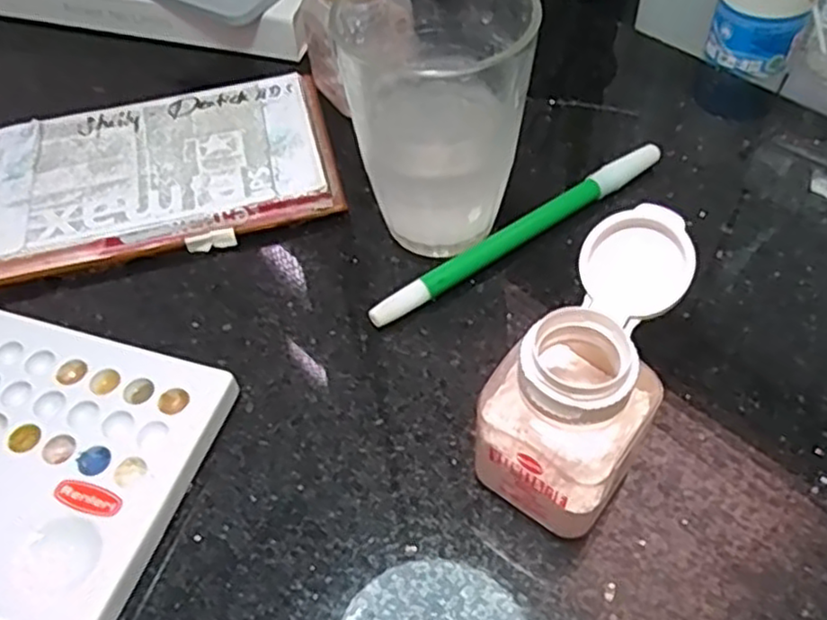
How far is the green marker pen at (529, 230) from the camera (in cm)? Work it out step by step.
Edges: (371, 319), (660, 148)
Physical size across the line of sight ≈ 13.5 cm
Apparent size = √((660 - 371)² + (319 - 148)²) = 336 px
Focal length ≈ 710 px
Distance = focal length · physical size / apparent size = 710 · 13.5 / 336 = 28.5 cm
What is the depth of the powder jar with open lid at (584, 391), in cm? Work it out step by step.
Edges: (685, 221), (504, 500)
Physical size across the line of sight ≈ 9.6 cm
Apparent size = √((685 - 504)² + (500 - 221)²) = 333 px
Distance = focal length · physical size / apparent size = 710 · 9.6 / 333 = 20.5 cm
